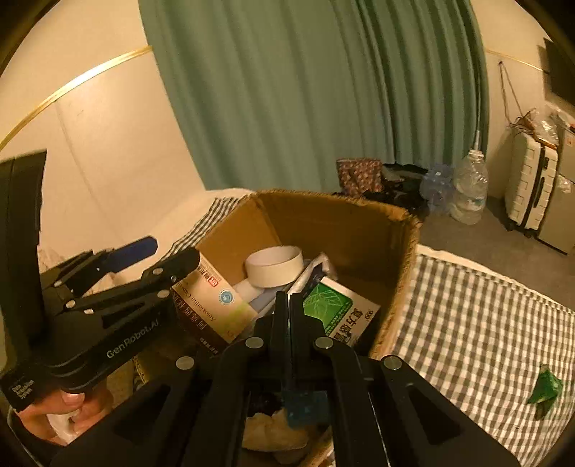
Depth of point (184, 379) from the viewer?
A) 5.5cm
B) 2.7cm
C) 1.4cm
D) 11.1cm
A)
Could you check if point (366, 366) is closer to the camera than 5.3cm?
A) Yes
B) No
B)
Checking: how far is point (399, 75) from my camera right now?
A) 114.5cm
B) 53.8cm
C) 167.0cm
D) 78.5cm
A)
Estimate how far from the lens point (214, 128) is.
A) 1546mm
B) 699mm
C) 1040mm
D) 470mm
B)
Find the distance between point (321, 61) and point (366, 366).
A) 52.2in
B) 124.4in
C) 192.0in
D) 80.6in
A)
